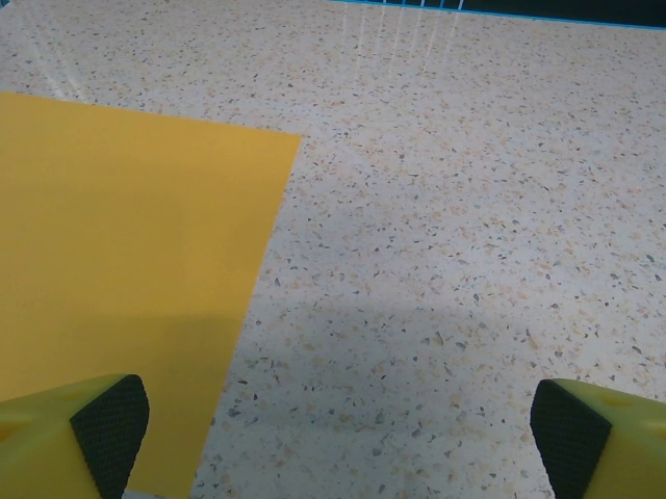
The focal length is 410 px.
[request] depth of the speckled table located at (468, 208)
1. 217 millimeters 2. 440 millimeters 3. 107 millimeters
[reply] 1
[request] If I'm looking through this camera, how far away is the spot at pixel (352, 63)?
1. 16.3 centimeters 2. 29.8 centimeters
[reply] 2
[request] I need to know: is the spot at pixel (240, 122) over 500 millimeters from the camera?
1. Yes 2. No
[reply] 2
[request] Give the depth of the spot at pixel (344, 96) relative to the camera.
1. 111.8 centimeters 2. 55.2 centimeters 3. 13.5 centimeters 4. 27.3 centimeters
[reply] 4
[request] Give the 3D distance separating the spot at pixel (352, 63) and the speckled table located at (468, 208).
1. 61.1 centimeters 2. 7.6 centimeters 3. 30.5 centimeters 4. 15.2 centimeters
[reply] 4
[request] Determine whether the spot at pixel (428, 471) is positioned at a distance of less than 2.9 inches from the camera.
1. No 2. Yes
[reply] 1
